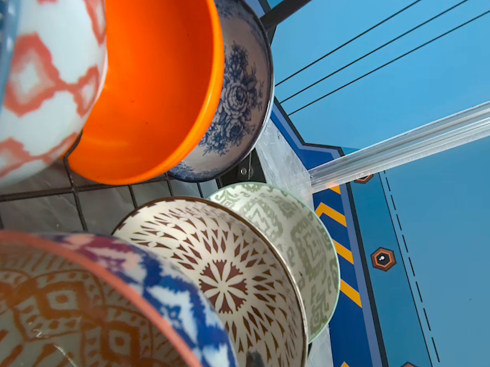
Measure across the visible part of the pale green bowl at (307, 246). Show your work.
Actual size ~ 9.8 cm
Edge pixels: (245, 182), (334, 309)
Size in pixels = sqrt((334 - 245)**2 + (309 - 182)**2) = 155 px
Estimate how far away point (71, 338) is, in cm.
12.0
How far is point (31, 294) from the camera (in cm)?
10.7
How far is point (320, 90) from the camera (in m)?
0.51
